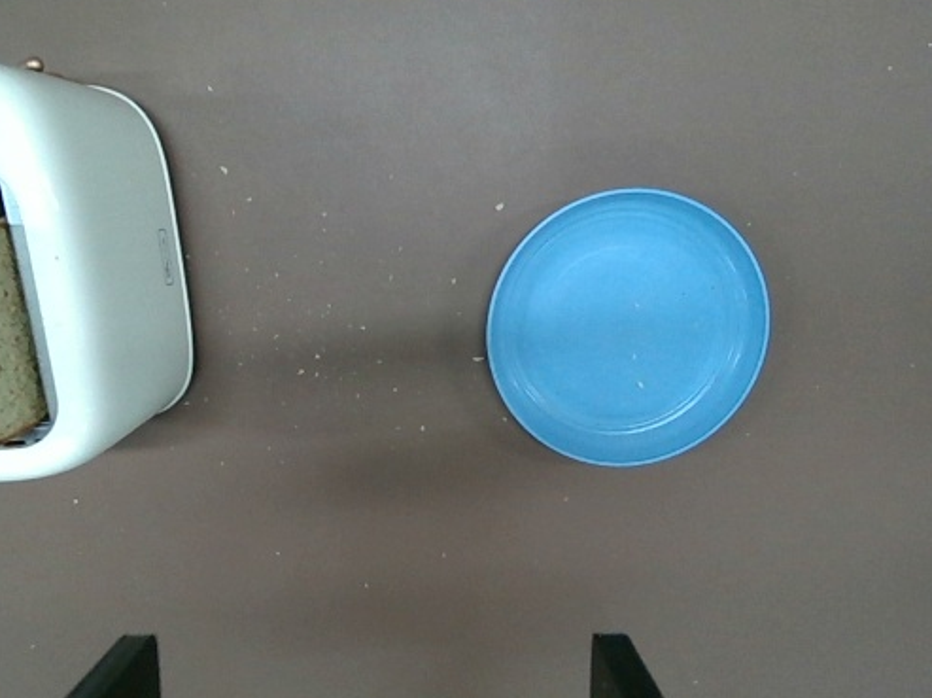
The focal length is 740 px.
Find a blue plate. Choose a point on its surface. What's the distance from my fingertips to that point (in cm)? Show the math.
Where the fingertips would meet: pixel (378, 650), depth ≈ 16.4 cm
Blue plate: pixel (630, 330), depth ≈ 53.4 cm
Ahead = object depth - fingertip depth = 53.4 - 16.4 = 37.0 cm
Right of the fingertips ≈ 16.1 cm
Down from the fingertips ≈ -9.4 cm
Straight-line distance = sqrt(ahead^2 + right^2 + down^2) = sqrt(37.0^2 + 16.1^2 + (-9.4)^2) = 41.4 cm
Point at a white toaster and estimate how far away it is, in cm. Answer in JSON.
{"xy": [97, 233], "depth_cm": 39.9}
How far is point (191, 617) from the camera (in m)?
0.61
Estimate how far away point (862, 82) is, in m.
0.49
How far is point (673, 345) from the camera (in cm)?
53.5
